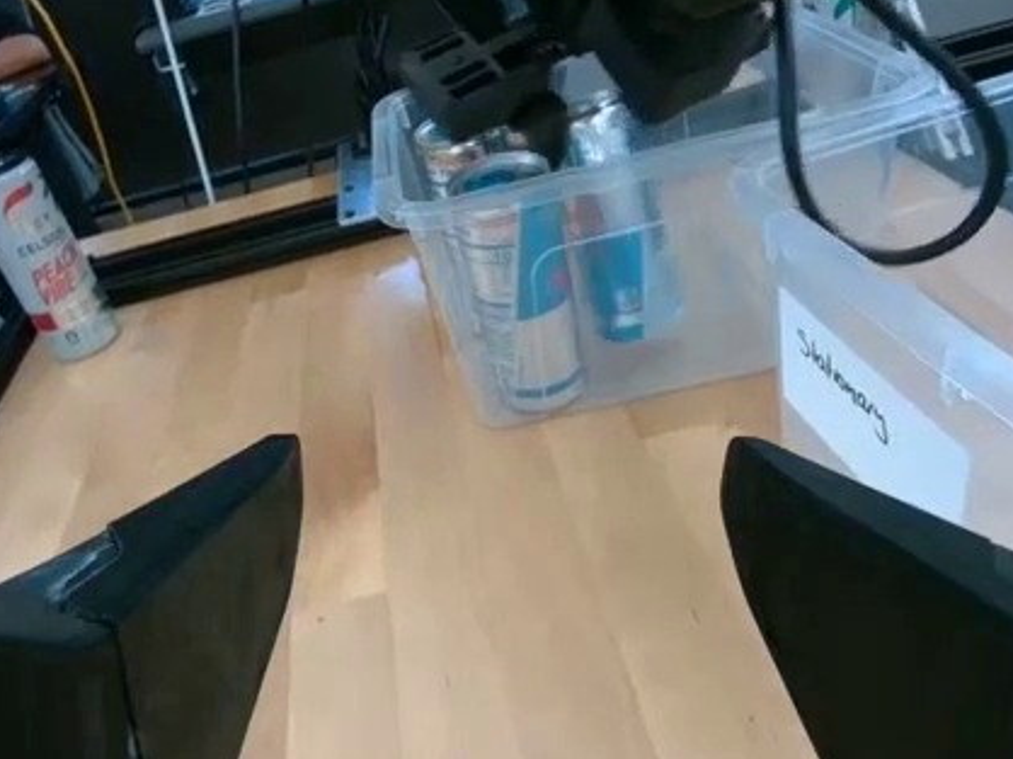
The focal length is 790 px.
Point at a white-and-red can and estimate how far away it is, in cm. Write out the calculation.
Position in the image: (35, 255)
Edge pixels: (3, 275), (73, 238)
Span in the image = √((73 − 3)² + (275 − 238)²) = 79 px
Physical span ≈ 5.7 cm
Depth = focal length × physical span / span in the image = 790 × 5.7 / 79 = 57.0 cm
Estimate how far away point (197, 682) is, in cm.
7.5
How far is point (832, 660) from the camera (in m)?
0.080
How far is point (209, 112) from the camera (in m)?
0.962
